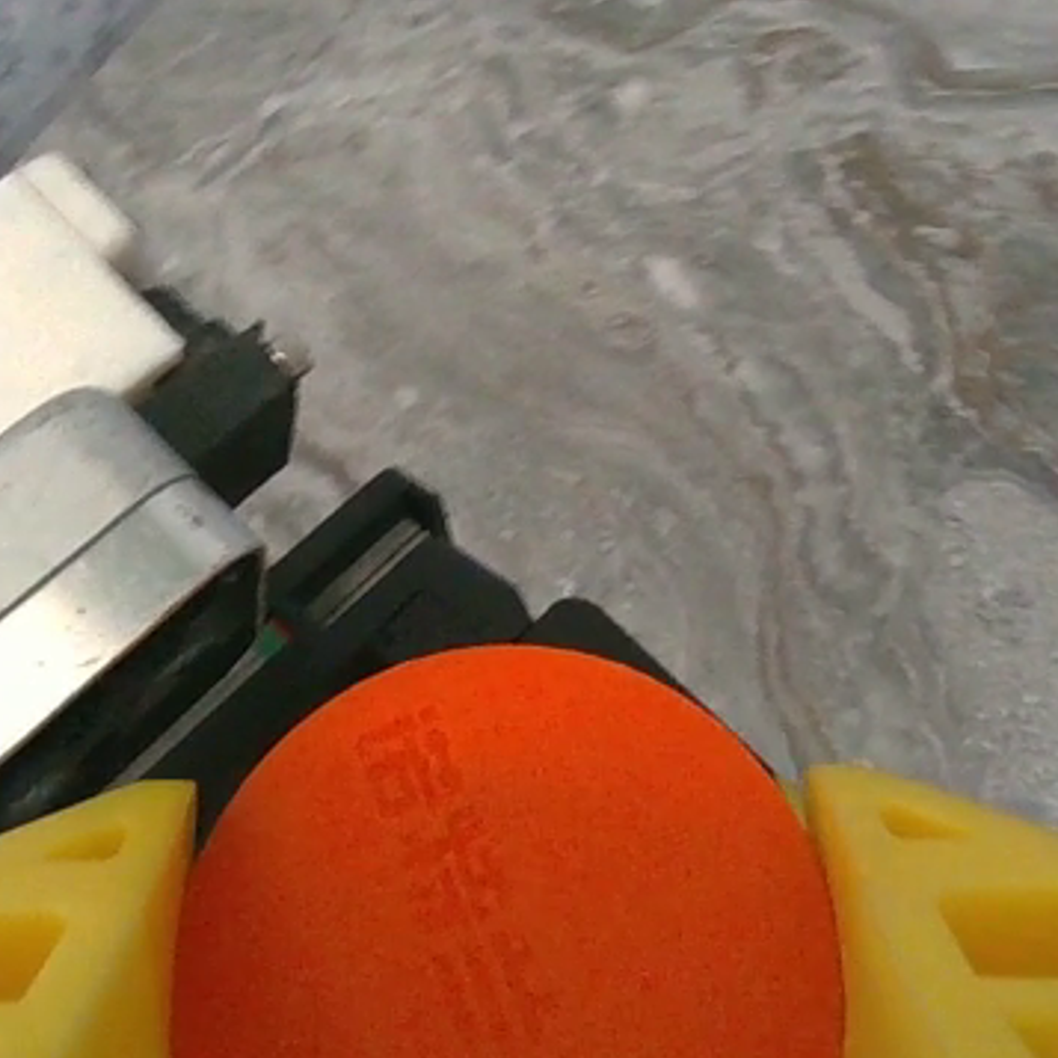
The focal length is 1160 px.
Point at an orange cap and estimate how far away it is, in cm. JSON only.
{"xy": [514, 887], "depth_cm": 7.6}
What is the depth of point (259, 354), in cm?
11.9
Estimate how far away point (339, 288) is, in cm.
51.7
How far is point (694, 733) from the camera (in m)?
0.08
